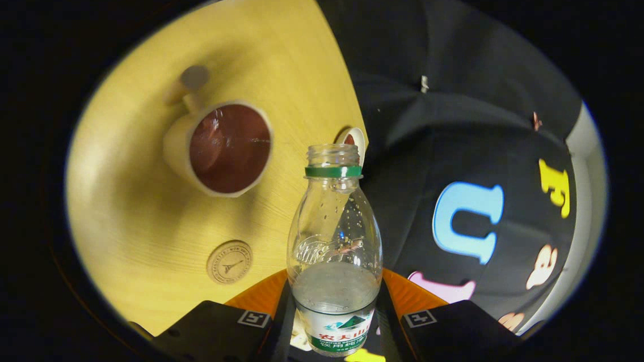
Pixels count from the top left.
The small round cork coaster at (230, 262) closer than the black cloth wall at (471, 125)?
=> yes
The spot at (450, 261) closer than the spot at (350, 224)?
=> no
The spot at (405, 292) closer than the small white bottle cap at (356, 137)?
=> yes
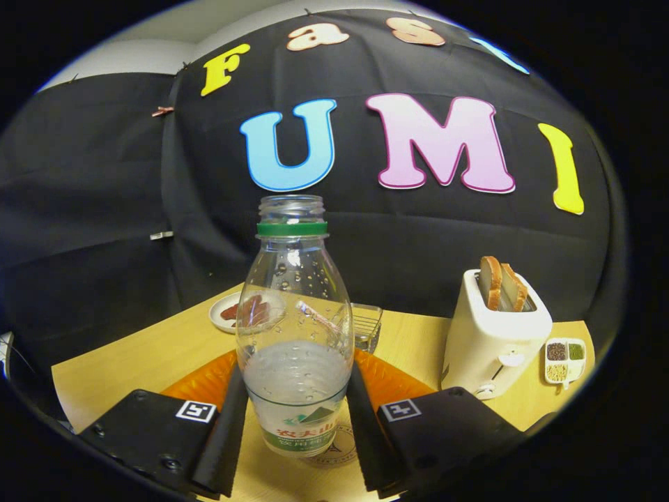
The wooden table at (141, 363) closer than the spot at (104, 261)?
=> yes
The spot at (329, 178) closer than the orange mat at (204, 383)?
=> no
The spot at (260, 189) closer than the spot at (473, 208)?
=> no
